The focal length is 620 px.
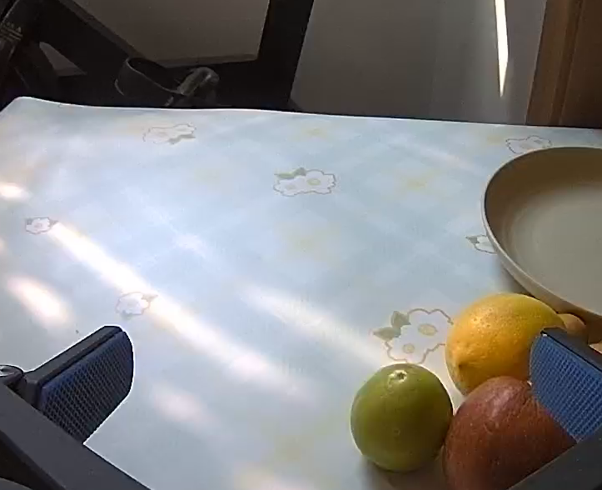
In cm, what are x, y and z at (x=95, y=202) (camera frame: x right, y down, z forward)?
(-14.9, -2.8, 43.3)

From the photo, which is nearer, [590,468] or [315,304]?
[590,468]

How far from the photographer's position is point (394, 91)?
3.918 ft

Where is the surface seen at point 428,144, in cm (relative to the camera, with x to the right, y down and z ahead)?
(10.5, -8.2, 50.1)

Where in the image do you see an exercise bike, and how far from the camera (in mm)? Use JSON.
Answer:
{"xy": [50, 22], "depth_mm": 823}

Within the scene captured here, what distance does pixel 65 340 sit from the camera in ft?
1.077

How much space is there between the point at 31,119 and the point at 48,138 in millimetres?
56

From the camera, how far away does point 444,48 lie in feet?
3.570

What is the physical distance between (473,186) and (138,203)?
245mm

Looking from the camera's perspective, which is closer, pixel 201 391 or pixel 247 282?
pixel 201 391

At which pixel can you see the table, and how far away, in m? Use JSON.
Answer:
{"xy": [175, 239], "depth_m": 0.401}

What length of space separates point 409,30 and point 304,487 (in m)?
1.013

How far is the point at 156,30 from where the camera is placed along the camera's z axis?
1111mm

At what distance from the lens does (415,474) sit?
0.869ft

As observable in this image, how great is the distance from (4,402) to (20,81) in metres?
0.904

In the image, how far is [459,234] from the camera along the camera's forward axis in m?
0.405

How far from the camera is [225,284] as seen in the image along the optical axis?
36.6 centimetres

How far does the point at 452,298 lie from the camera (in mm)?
356

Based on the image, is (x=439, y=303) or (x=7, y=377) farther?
(x=439, y=303)
